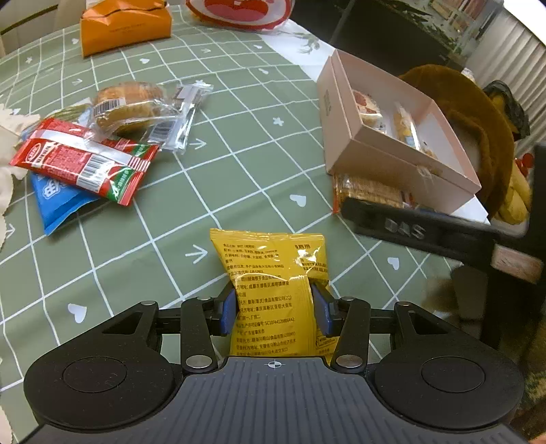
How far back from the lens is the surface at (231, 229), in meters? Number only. 0.20
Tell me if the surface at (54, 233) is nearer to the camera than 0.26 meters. Yep.
